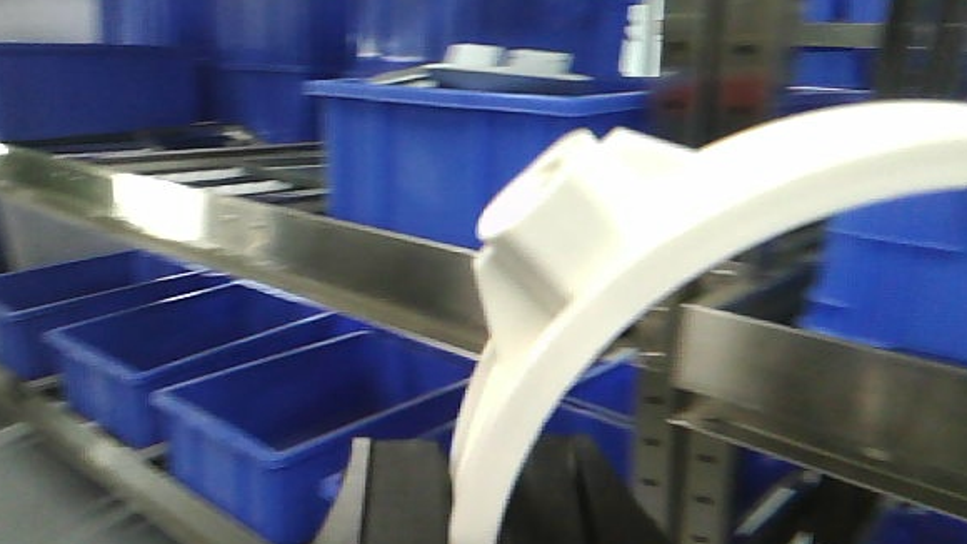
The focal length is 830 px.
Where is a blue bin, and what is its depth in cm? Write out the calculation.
Pixel: (420, 157)
Endpoints: (474, 246), (479, 93)
Apparent size = √((479 - 474)² + (246 - 93)²) = 153 px
True size ≈ 14.9 cm
Depth = focal length × true size / apparent size = 830 × 14.9 / 153 = 80.8 cm
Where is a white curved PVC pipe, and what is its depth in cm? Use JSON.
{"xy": [612, 221], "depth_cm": 8.9}
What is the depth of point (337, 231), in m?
0.920
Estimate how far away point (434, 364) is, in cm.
163.0
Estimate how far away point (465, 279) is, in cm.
80.8
